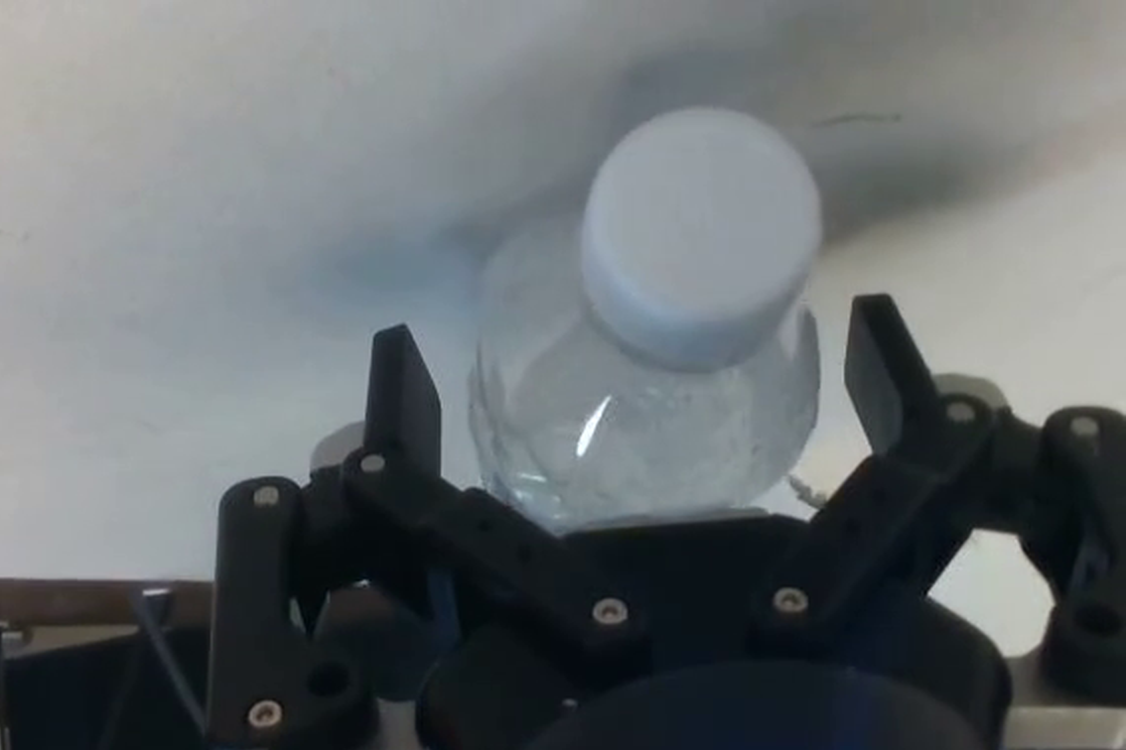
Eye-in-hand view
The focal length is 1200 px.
Q1. What width must the gripper clear to close on the white cap, in meters? Round it. Answer in JSON.
A1. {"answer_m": 0.03}

Q2. What is the true 3D distance from the white cap near (x=703, y=203) to the bottle near (x=646, y=377), in meters? Round it. Answer in JSON.
A2. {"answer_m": 0.03}

